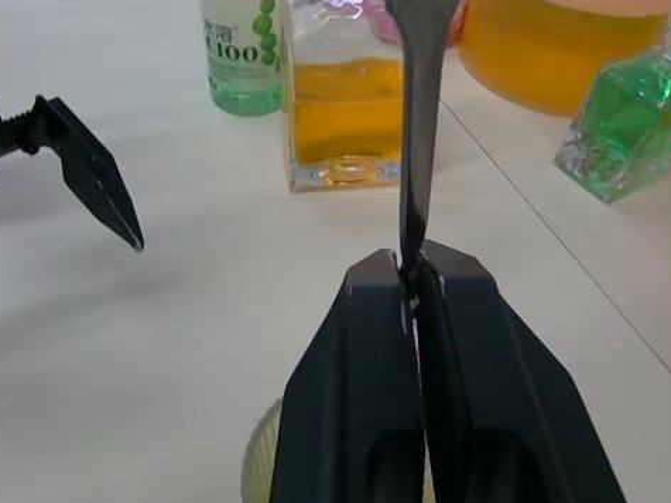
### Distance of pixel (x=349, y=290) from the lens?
76 mm

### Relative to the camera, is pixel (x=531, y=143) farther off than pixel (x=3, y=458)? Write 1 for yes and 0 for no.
1

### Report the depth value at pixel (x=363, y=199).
381 mm

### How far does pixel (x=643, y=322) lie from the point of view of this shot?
331 mm

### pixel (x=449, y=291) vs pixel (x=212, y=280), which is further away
pixel (x=212, y=280)

